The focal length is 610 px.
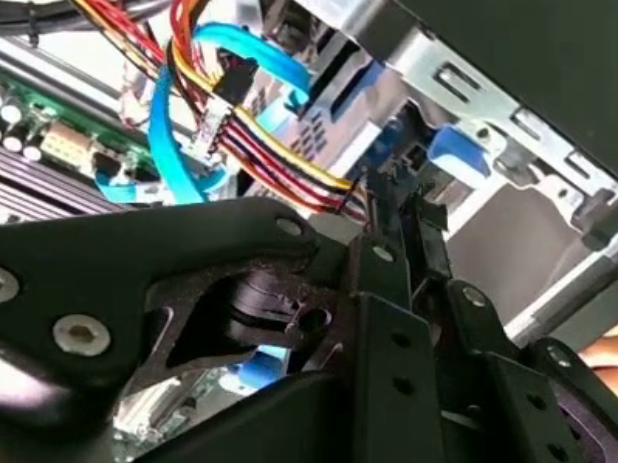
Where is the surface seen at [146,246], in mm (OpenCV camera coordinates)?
(-23, 2, 90)

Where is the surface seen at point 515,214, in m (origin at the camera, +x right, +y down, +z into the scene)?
(0.086, -0.007, 0.250)

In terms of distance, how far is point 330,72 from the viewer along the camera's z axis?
23.3 cm

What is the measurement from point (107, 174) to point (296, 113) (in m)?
0.120

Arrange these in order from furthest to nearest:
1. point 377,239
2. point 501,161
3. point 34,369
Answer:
point 501,161, point 377,239, point 34,369

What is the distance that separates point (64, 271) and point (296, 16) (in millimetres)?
214

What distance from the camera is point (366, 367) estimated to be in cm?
8.1

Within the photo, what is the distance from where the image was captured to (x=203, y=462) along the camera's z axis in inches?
2.63

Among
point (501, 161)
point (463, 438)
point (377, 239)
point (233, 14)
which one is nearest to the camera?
point (463, 438)

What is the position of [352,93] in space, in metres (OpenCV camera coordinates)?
(0.015, -0.046, 0.209)

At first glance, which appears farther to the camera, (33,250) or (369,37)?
(369,37)

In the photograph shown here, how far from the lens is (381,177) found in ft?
0.532

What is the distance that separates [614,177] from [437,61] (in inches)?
2.48

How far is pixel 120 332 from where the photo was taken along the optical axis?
0.074 metres

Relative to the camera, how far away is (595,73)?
0.470ft

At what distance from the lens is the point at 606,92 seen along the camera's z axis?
14.6 cm

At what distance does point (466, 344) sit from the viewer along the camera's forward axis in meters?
0.109

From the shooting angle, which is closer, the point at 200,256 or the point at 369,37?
the point at 200,256

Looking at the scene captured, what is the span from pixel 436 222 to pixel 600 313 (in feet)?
0.267

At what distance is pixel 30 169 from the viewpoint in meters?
0.322

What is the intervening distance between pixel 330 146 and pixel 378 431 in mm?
137

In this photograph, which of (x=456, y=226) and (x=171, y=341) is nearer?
(x=171, y=341)
